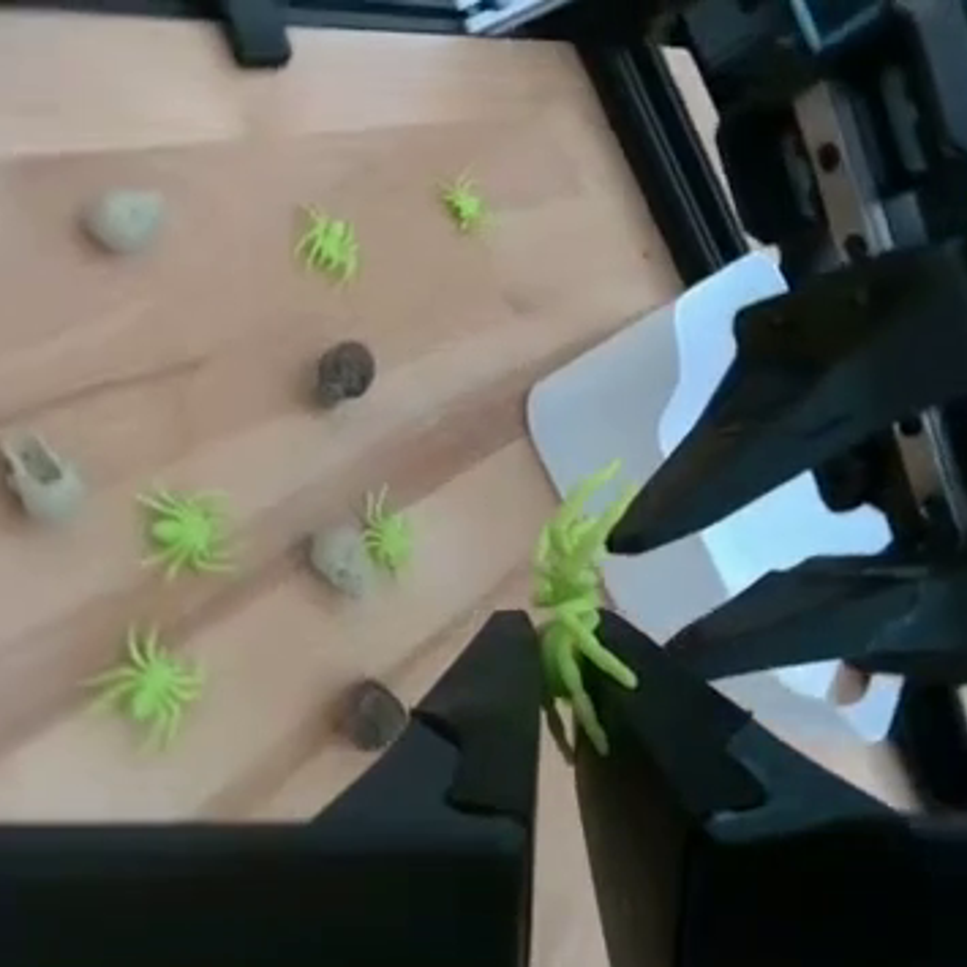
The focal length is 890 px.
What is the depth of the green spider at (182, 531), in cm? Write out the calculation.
True size ≈ 2.2 cm
Edge pixels: (148, 535), (224, 528)
Apparent size = √((224 − 148)² + (535 − 528)²) = 76 px
Distance = focal length × true size ÷ apparent size = 890 × 2.2 ÷ 76 = 25.8 cm
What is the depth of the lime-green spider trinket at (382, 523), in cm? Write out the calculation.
True size ≈ 2.8 cm
Edge pixels: (370, 493), (401, 569)
Apparent size = √((401 − 370)² + (569 − 493)²) = 82 px
Distance = focal length × true size ÷ apparent size = 890 × 2.8 ÷ 82 = 30.4 cm
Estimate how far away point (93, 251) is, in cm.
25.3
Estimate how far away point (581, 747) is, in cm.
8.9
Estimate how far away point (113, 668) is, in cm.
22.3
